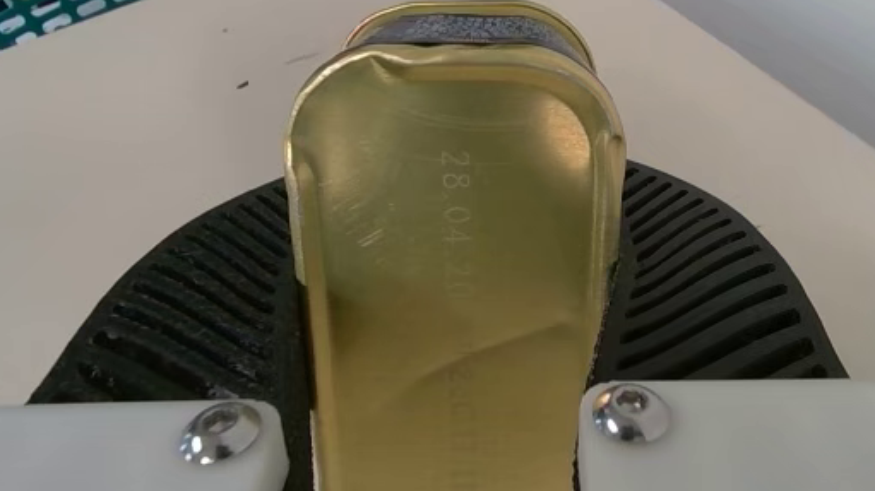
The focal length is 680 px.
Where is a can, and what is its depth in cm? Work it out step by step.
Location: (452, 146)
Edges: (302, 287), (609, 280)
Apparent size = √((609 − 302)² + (287 − 280)²) = 307 px
Physical size ≈ 4.3 cm
Depth = focal length × physical size ÷ apparent size = 680 × 4.3 ÷ 307 = 9.5 cm
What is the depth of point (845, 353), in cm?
23.7
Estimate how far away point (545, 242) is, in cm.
9.3
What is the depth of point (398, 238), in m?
0.09
